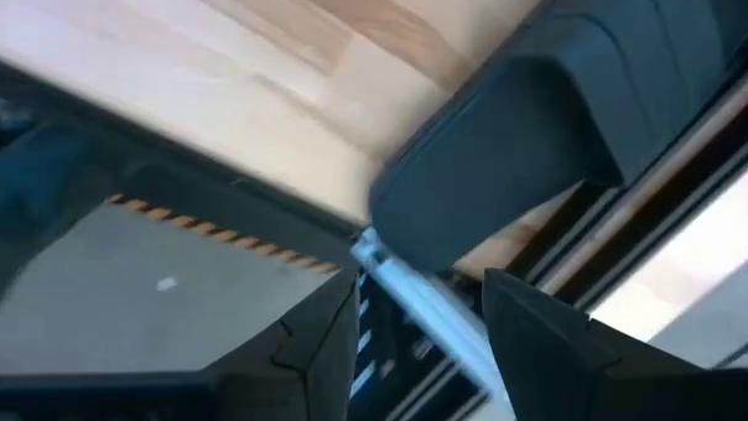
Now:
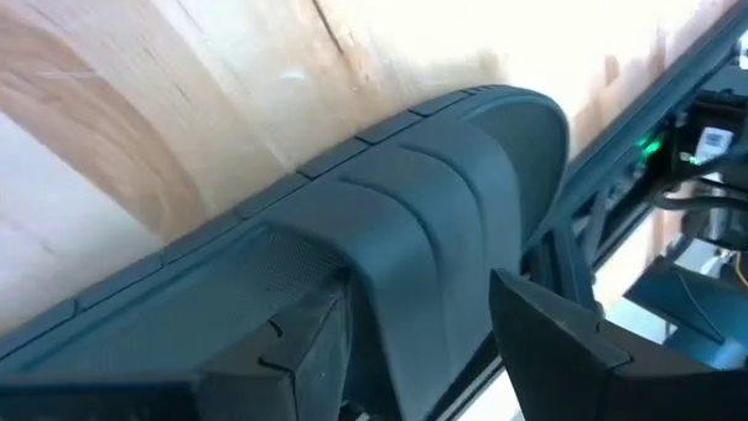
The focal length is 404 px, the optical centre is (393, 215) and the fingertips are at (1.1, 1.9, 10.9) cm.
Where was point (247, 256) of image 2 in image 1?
[500, 88]
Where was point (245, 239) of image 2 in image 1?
[495, 78]
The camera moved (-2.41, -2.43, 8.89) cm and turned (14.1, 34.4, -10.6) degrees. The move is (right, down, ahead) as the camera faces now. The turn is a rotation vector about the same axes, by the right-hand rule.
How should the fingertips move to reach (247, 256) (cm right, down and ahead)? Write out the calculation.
Match in image 1: (500, 88)
Lens distortion: small
With the camera's turn undone = (500, 88) rotated by (-14.1, -34.4, 10.6) degrees = (263, 191)
Disparity in y = 191 − 256 = -65 px
Pixels from centre = 191 − 215 = -24 px
Depth = (focal length × move down − pixels from centre × move ahead) ÷ disparity = (404 × (-2.43) − (-24) × 8.89) ÷ (-65) = (-981.72 − (-213.36)) ÷ (-65) = -768.36 ÷ (-65) = 11.8 cm
Right of the camera = (x − centre x) × depth ÷ focal length = (247 − 393) × 11.8 ÷ 404 = -4.3 cm
Down from the camera = (y − centre y) × depth ÷ focal length = (256 − 215) × 11.8 ÷ 404 = 1.2 cm
From the fingertips = (right, down, depth) − fingertips = (-4.3, 1.2, 11.8) − (1.1, 1.9, 10.9) = (-5.4, -0.7, 0.9) cm
Would the fingertips close on that exact spot? no
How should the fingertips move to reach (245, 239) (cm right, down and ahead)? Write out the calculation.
Match in image 1: (495, 78)
Lens distortion: small
With the camera's turn undone = (495, 78) rotated by (-14.1, -34.4, 10.6) degrees = (260, 180)
Disparity in y = 180 − 239 = -59 px
Pixels from centre = 180 − 215 = -35 px
Depth = (focal length × move down − pixels from centre × move ahead) ÷ disparity = (404 × (-2.43) − (-35) × 8.89) ÷ (-59) = (-981.72 − (-311.15)) ÷ (-59) = -670.57 ÷ (-59) = 11.4 cm
Right of the camera = (x − centre x) × depth ÷ focal length = (245 − 393) × 11.4 ÷ 404 = -4.2 cm
Down from the camera = (y − centre y) × depth ÷ focal length = (239 − 215) × 11.4 ÷ 404 = 0.7 cm
From the fingertips = (right, down, depth) − fingertips = (-4.2, 0.7, 11.4) − (1.1, 1.9, 10.9) = (-5.3, -1.2, 0.5) cm
Would the fingertips close on that exact spot? no
